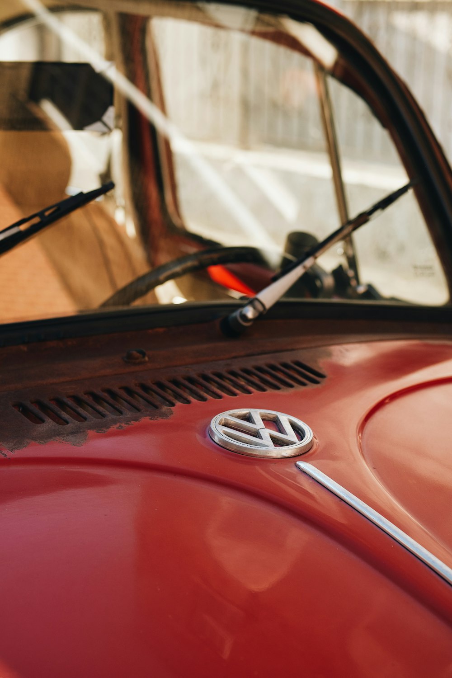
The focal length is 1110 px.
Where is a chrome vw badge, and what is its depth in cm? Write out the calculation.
Position in the image: (261, 432)
Endpoints: (210, 427), (312, 439)
Span in pixels = √((312 − 210)² + (439 − 427)²) = 103 px
Physical span ≈ 9.4 cm
Depth = focal length × physical span ÷ span in pixels = 1110 × 9.4 ÷ 103 = 101.3 cm
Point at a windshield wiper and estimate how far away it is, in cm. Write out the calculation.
Position in the image: (300, 268)
Endpoints: (223, 331), (414, 180)
Span in pixels = √((414 − 223)² + (331 − 180)²) = 243 px
Physical span ≈ 27.0 cm
Depth = focal length × physical span ÷ span in pixels = 1110 × 27.0 ÷ 243 = 123.3 cm
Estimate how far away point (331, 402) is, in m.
1.11
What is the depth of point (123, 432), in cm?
101.3
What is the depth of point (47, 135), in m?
1.22
